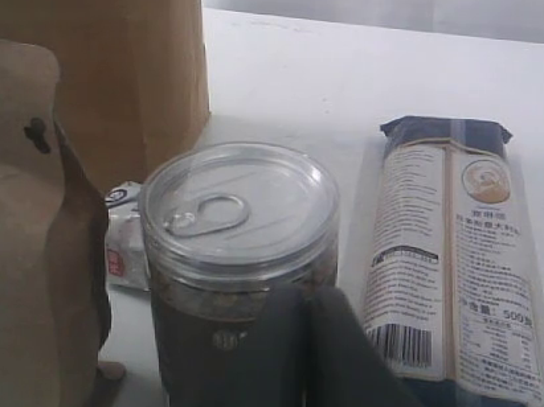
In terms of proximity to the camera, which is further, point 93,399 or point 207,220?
point 93,399

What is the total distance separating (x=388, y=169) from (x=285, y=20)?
0.369 metres

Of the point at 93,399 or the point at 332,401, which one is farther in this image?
the point at 93,399

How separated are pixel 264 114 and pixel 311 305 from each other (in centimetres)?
47.2

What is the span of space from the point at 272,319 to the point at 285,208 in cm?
15.9

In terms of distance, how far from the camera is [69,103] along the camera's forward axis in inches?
14.56

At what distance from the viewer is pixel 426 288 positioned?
34.5 centimetres

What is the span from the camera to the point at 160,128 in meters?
0.424

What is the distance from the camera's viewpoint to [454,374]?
0.300 m

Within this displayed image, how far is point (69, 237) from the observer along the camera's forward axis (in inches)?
10.41

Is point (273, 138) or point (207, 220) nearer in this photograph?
point (207, 220)

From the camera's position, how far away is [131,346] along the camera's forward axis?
358 mm

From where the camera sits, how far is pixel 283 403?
8.1 cm

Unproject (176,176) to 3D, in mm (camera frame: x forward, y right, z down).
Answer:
(279, -40, -12)

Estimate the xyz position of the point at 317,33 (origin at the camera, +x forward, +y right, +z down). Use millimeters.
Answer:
(727, 51, -193)

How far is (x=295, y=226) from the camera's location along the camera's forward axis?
0.250 meters

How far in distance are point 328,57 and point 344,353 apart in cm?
60.6
